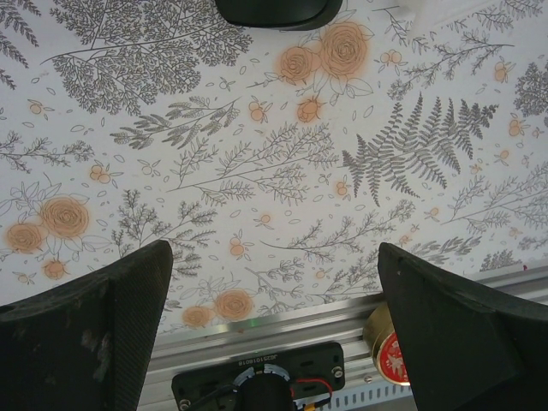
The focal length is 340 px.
deeper of pixel column 300, row 121 and pixel column 324, row 19	pixel column 300, row 121
pixel column 71, row 220 distance to camera	29.9cm
pixel column 122, row 125 → pixel column 284, row 286 length	22.1cm
pixel column 259, row 198 z distance from camera	31.7cm
measured distance pixel column 259, row 198 to pixel column 300, row 121	8.0cm
camera range to pixel column 122, row 125	27.7cm
depth of pixel column 284, row 286	35.7cm
